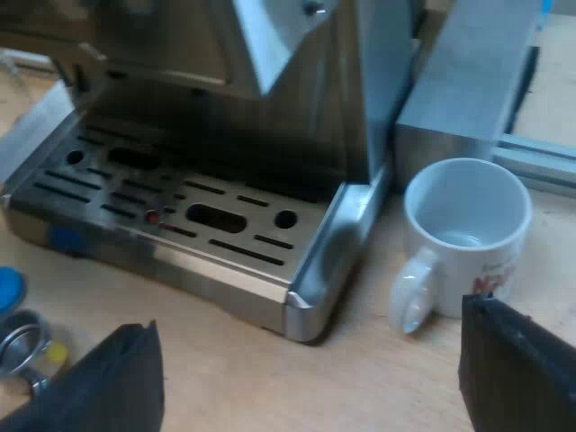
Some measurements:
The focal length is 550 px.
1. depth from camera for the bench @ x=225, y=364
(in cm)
The camera is 43.0 cm from the bench @ x=225, y=364.
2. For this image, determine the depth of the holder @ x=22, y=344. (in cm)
Maybe 44.3 cm.
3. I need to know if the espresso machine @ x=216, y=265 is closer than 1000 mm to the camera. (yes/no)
yes
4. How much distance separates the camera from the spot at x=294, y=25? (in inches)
That's 10.8 in.
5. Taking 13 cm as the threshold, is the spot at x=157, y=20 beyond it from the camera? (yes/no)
yes
